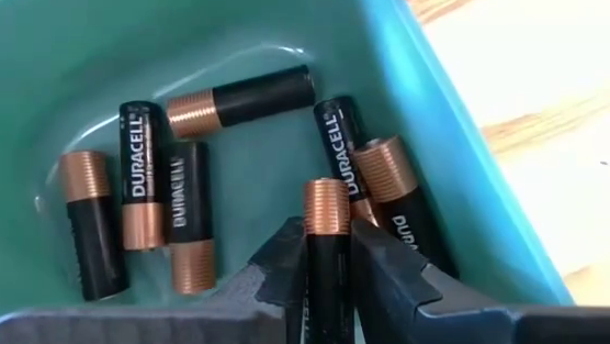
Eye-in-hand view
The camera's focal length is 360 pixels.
Operator: Identify the one closer to the camera: the battery at [328, 269] or the spot at pixel [204, 209].
Robot: The battery at [328, 269].
Operator: How long would a straight line from the battery at [328, 269] to the spot at pixel [289, 15] be? No need to be exact. Don't use digits.
Robot: Eight centimetres.
Operator: how much deeper in the frame is the spot at pixel [225, 177] than the spot at pixel [410, 320]
No need to be exact. Don't use digits.
Robot: Six centimetres.
Operator: Estimate how far the spot at pixel [608, 59] lies from the spot at pixel [85, 156] in the physical scene. No need to be exact. Don't use digits.
Robot: Eighteen centimetres.
Operator: Please compare the spot at pixel [361, 298] and the spot at pixel [85, 156] and say which is nearer to the camera.
Robot: The spot at pixel [361, 298].
Operator: What's the depth to the spot at pixel [608, 59]? No need to be exact. Don't use digits.
Robot: Twelve centimetres.
Operator: From where this photo was taken, how far away is the spot at pixel [289, 15]? No need to be exact. Don't use digits.
Robot: Twelve centimetres.
